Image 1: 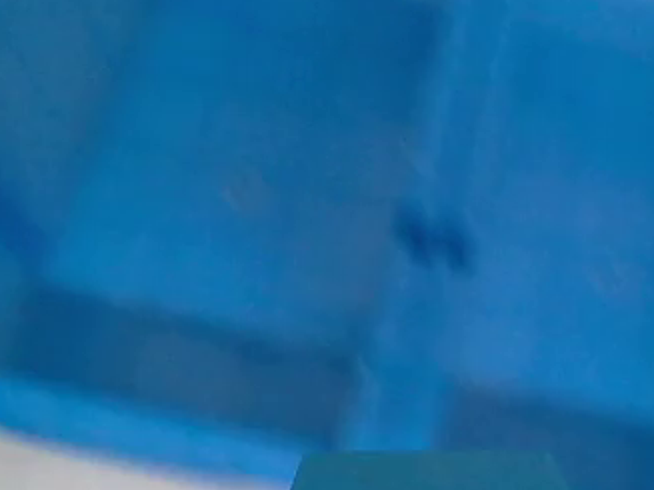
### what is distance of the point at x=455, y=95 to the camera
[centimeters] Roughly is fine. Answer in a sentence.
The estimated depth of the point at x=455, y=95 from the camera is 21 cm.

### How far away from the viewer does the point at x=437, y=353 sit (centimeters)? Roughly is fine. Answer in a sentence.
The estimated depth of the point at x=437, y=353 from the camera is 19 cm.

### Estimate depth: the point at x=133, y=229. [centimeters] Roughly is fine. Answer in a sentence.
Measured from the camera, the point at x=133, y=229 is 32 cm away.

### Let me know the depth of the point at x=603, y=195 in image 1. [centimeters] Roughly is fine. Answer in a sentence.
The camera depth at the point at x=603, y=195 in image 1 is 32 cm.

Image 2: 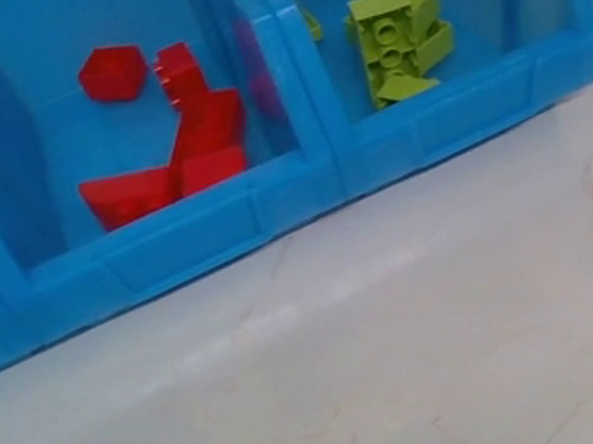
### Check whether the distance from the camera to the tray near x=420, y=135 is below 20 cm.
No.

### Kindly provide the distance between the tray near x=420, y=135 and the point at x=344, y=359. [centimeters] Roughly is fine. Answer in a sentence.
The direct distance between the tray near x=420, y=135 and the point at x=344, y=359 works out to 11 cm.

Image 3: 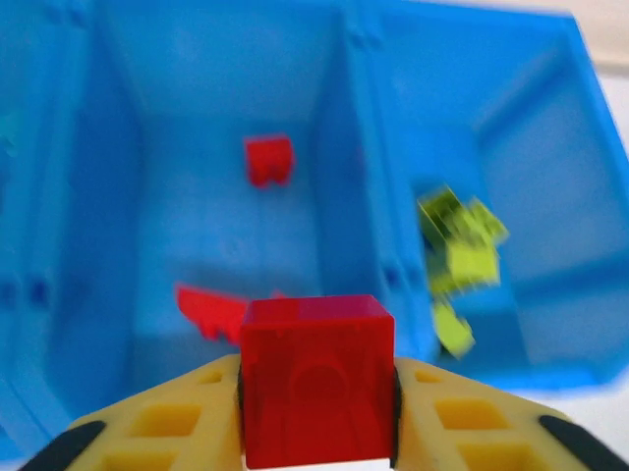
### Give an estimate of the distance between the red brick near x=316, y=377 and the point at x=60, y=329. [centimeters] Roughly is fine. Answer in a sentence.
Taking depth into account, the red brick near x=316, y=377 and the point at x=60, y=329 are 12 cm apart.

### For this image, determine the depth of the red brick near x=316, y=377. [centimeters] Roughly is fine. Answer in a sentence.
The red brick near x=316, y=377 has a depth from the camera of 8 cm.

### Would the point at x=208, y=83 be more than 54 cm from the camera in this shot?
No.

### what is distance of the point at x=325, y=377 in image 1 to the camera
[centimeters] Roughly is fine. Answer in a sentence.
From where the picture was taken, the point at x=325, y=377 in image 1 is about 29 cm away.

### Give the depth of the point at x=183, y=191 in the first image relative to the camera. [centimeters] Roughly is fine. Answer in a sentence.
From the lens, the point at x=183, y=191 in the first image is about 32 cm away.

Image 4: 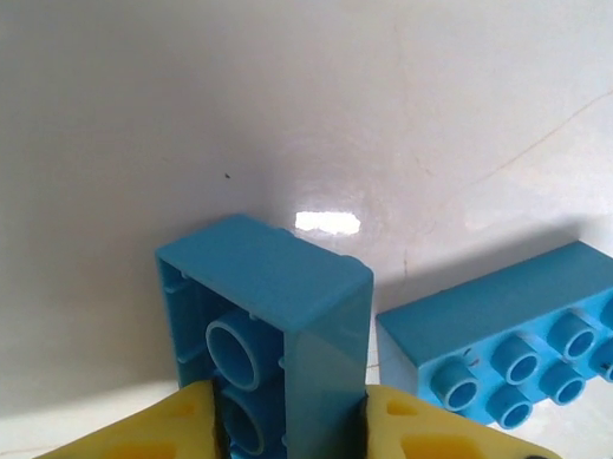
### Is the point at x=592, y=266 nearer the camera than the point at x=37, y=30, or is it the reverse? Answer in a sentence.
Of the point at x=592, y=266 and the point at x=37, y=30, the one in front from the camera's view is the point at x=37, y=30.

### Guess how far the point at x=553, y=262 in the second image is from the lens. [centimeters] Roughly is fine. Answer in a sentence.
The camera's distance to the point at x=553, y=262 in the second image comes out to 31 cm.

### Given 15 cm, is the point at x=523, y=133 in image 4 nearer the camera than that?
Yes.

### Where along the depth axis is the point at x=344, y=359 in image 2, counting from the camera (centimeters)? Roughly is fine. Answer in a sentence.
Along the camera's viewing axis, the point at x=344, y=359 in image 2 is 31 cm out.

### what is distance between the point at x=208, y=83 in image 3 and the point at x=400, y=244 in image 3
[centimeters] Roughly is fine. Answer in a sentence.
The straight-line distance between the point at x=208, y=83 in image 3 and the point at x=400, y=244 in image 3 is 18 cm.

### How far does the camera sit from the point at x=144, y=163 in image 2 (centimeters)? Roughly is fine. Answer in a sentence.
In camera coordinates, the point at x=144, y=163 in image 2 has a depth of 43 cm.

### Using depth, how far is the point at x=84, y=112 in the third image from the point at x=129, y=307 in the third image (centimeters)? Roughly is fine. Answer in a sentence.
The point at x=129, y=307 in the third image lies at a distance from the point at x=84, y=112 in the third image of about 12 cm.

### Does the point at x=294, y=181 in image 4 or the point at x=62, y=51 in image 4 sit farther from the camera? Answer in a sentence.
From the camera's viewpoint, the farther of the point at x=294, y=181 in image 4 and the point at x=62, y=51 in image 4 is the point at x=294, y=181 in image 4.

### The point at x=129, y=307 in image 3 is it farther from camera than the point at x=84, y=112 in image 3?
Yes.

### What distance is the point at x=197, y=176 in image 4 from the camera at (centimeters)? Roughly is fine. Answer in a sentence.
The point at x=197, y=176 in image 4 is at a depth of 8 cm.

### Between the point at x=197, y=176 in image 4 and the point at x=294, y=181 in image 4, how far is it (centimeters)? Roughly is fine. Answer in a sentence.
distance from the point at x=294, y=181 in image 4 to the point at x=197, y=176 in image 4 is roughly 2 cm

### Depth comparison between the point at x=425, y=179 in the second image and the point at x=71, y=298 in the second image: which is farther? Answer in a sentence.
As for the point at x=425, y=179 in the second image and the point at x=71, y=298 in the second image, the farther away is the point at x=425, y=179 in the second image.

